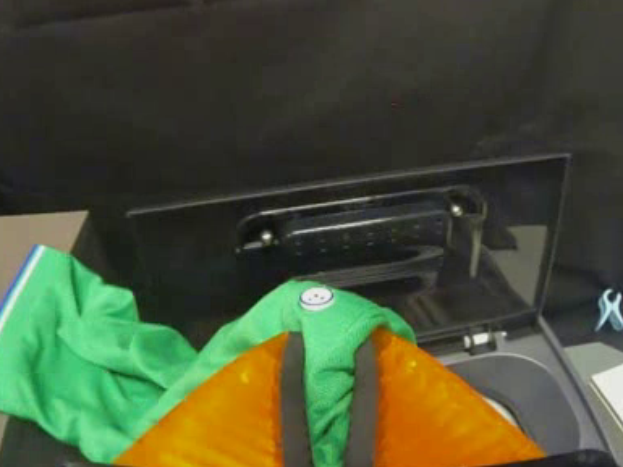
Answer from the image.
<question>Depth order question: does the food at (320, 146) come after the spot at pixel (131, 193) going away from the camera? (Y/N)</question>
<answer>No food in view, so I can't say.</answer>
<question>Out of the washing machine at (525, 385) and the spot at pixel (256, 8), which is closer in?</question>
<answer>the washing machine at (525, 385)</answer>
